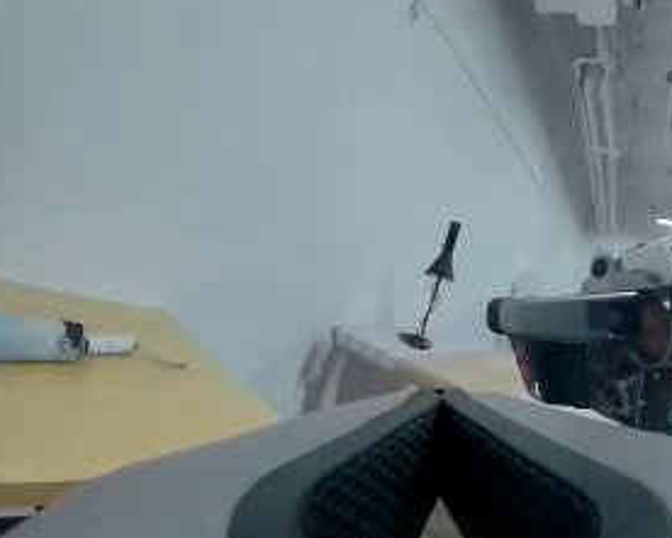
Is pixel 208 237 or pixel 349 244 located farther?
pixel 349 244

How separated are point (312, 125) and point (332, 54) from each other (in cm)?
25.1

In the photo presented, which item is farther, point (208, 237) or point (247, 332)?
point (247, 332)

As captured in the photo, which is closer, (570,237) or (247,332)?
(247,332)

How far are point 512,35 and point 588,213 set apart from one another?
464.4cm

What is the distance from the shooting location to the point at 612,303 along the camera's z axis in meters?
0.19

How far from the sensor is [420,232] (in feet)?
5.87

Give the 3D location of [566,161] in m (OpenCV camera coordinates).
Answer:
(2.631, -1.206, 3.570)

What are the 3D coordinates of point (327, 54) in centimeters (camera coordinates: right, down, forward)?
(-5.4, -69.3, 109.5)

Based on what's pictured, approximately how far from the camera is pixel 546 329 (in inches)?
7.89

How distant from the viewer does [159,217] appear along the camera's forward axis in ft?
3.07

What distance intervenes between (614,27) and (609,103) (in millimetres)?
627

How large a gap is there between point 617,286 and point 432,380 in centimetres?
93.7

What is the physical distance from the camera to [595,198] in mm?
4161

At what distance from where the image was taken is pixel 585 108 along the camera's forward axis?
2.38 m

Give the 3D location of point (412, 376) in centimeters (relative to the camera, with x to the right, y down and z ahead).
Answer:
(22.9, 34.0, 113.7)

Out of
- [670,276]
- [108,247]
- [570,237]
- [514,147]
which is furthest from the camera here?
[570,237]

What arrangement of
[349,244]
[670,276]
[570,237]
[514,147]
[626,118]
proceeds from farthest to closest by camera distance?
[570,237], [626,118], [514,147], [349,244], [670,276]

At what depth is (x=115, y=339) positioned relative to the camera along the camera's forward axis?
2.134 feet

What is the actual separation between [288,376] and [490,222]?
5.681ft

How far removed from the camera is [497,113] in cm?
206.0

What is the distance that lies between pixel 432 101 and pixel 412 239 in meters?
0.68

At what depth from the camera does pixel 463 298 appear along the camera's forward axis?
7.783 feet
